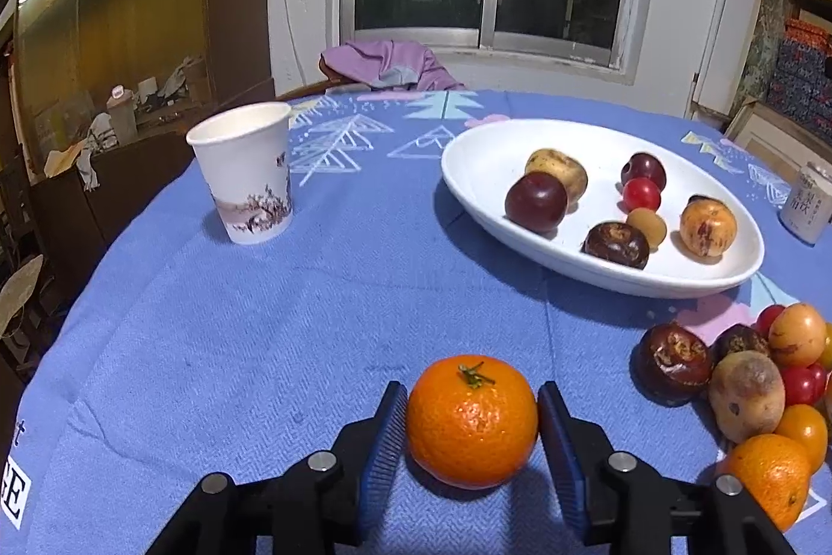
Input: Once the image is turned upside down by a half-turn rotation, is the paper cup seen at (240, 146) on the left or right of the mandarin seen at (471, 413)?
Output: Right
Input: Should I advise someone starting from the mandarin seen at (471, 413) to search to the left in the image for the paper cup seen at (240, 146)?
Output: Yes
Input: If the image is revealed gradually from the bottom up, which of the paper cup seen at (240, 146) or the mandarin seen at (471, 413) appears last?
Output: The paper cup
